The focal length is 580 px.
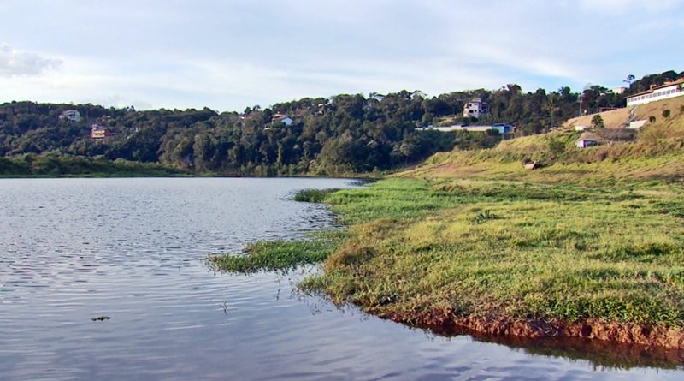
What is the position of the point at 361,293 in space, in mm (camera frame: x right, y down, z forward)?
(464, 2477, 14047)

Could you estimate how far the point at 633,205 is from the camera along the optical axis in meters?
30.0

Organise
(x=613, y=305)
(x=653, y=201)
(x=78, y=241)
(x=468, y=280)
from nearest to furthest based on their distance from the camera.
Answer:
(x=613, y=305), (x=468, y=280), (x=78, y=241), (x=653, y=201)

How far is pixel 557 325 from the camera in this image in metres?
11.4

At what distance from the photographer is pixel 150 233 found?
27656 mm

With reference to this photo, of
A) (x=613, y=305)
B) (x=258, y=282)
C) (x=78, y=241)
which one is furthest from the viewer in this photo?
(x=78, y=241)

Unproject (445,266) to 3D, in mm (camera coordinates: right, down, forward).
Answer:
(2754, 2017, 15422)

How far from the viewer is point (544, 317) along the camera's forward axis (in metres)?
11.6

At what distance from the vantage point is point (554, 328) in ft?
37.3

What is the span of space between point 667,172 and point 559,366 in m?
50.2

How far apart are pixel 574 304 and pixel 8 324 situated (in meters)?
11.9

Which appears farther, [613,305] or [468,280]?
[468,280]

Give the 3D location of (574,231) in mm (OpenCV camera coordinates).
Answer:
(7905, 1398, 19812)

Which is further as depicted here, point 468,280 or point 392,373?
point 468,280

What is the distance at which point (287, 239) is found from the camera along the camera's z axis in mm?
25438

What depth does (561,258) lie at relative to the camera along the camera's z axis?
15484 mm

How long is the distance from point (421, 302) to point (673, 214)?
19352 millimetres

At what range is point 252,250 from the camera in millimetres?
22031

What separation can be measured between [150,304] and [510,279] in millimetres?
8683

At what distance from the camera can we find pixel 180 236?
2666 cm

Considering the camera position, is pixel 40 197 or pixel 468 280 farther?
pixel 40 197

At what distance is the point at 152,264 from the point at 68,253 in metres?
4.24

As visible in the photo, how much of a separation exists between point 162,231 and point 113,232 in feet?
7.45
